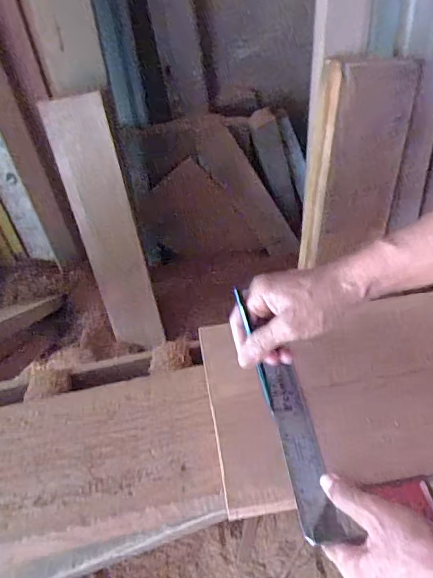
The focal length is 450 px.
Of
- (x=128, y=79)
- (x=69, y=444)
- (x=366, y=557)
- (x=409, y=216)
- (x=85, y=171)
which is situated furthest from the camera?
(x=409, y=216)

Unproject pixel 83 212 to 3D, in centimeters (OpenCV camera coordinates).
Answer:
(-29.5, -17.0, 99.8)

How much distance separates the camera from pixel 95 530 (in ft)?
1.487

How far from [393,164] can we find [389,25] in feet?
1.260

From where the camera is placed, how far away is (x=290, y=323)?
416 mm

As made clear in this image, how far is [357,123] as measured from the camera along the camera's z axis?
1013 millimetres

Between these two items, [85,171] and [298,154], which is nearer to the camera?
[85,171]

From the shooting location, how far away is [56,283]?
4.508ft

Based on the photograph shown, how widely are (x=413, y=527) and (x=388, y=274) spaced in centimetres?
20.1

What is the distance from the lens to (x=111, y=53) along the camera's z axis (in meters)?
1.017

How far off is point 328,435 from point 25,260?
3.681 ft

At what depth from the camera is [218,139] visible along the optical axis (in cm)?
123.7

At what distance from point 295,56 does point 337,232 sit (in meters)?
0.461

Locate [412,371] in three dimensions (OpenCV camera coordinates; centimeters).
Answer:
(21.7, 9.1, 50.0)

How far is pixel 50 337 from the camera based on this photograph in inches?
44.26

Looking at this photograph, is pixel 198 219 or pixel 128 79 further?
pixel 198 219

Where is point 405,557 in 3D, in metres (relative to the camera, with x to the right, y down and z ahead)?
(0.139, 0.197, 0.332)

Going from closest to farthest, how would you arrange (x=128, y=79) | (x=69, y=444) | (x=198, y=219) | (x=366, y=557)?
(x=366, y=557) → (x=69, y=444) → (x=128, y=79) → (x=198, y=219)

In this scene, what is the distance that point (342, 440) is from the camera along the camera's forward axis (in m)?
0.455

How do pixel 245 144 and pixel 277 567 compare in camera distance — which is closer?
pixel 277 567

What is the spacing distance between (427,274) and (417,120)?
0.826 metres

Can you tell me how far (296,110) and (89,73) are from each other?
1.960 ft

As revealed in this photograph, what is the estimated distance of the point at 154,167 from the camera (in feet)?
4.098
